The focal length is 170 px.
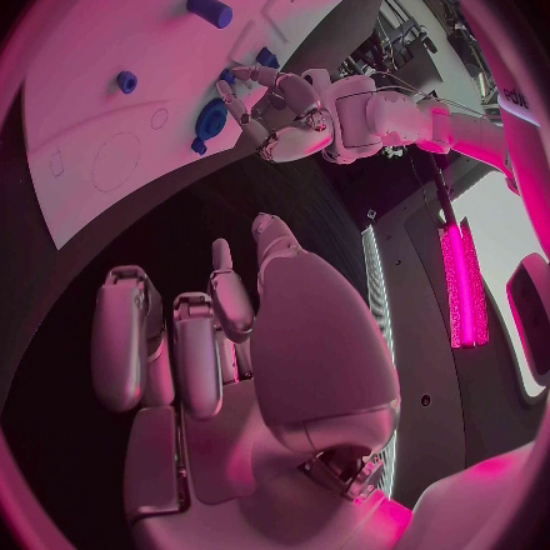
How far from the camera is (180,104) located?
137 millimetres

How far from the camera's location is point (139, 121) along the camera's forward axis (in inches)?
4.22

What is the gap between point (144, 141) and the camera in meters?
0.130

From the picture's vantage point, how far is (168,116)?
0.136 meters

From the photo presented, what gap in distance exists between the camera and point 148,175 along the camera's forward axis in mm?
171

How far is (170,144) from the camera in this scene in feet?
0.559

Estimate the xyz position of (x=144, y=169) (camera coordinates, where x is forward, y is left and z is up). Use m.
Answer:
(0.157, 0.163, 0.108)

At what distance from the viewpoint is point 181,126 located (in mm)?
166

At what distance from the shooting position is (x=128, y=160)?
0.412ft

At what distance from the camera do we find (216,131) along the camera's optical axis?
0.212 m
